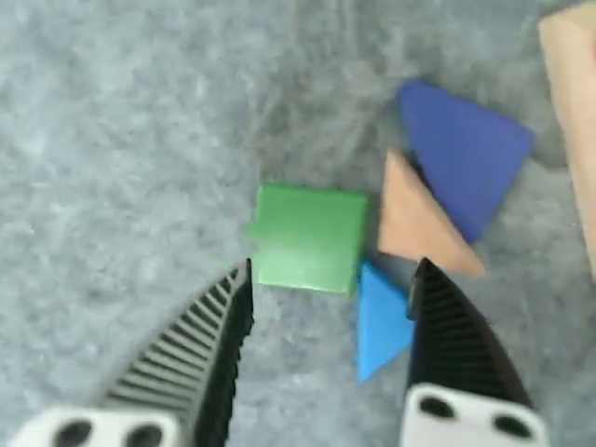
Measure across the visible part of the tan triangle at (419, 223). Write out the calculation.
True size ~ 2.3 cm
Endpoints: (381, 252), (441, 208)
Apparent size = sqrt((441 - 381)**2 + (252 - 208)**2) = 74 px
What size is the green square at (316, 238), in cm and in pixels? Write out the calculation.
True size ~ 3.4 cm
Endpoints: (249, 231), (361, 244)
Apparent size = sqrt((361 - 249)**2 + (244 - 231)**2) = 113 px
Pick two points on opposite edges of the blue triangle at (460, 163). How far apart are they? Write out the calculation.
True size ~ 3.3 cm
Endpoints: (408, 134), (507, 190)
Apparent size = sqrt((507 - 408)**2 + (190 - 134)**2) = 114 px
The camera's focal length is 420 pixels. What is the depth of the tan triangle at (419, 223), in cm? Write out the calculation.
Depth = focal length * true size / apparent size = 420 * 2.3 / 74 = 13.1 cm
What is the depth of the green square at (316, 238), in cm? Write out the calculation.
Depth = focal length * true size / apparent size = 420 * 3.4 / 113 = 12.6 cm
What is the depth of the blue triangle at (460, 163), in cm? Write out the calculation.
Depth = focal length * true size / apparent size = 420 * 3.3 / 114 = 12.2 cm
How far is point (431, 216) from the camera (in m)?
0.115
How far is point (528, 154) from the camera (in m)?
0.127
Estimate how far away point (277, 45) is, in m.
0.121
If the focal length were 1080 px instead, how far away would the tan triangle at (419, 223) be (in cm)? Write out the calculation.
Depth = focal length * true size / apparent size = 1080 * 2.3 / 74 = 33.6 cm
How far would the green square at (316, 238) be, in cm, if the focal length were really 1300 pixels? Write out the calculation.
Depth = focal length * true size / apparent size = 1300 * 3.4 / 113 = 39.1 cm
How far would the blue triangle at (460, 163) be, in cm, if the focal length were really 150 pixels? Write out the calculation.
Depth = focal length * true size / apparent size = 150 * 3.3 / 114 = 4.3 cm
